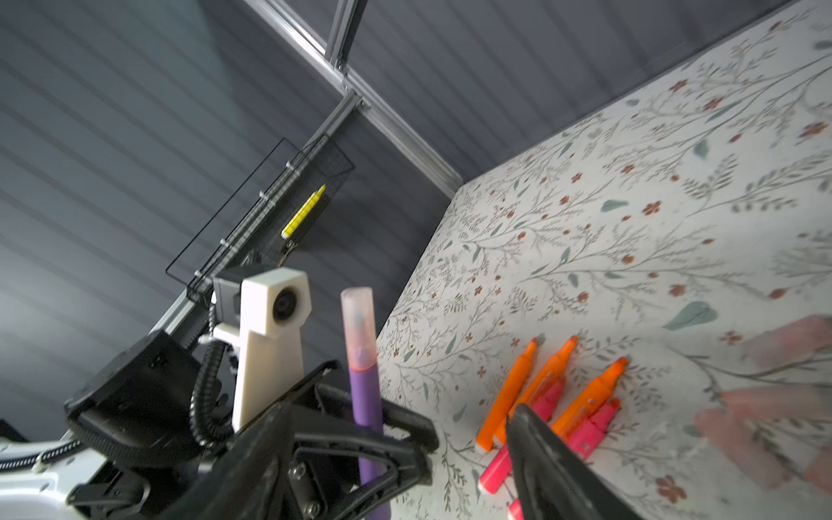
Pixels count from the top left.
To face the purple pen @ column 356, row 298 head-on, the hand should translate 2 centimeters to the left and 1 centimeter up.
Relative to the end effector, the orange pen @ column 521, row 369 falls on the right.
The along-axis distance from the fingertips to the purple pen @ column 356, row 298 works out to 5 centimeters.
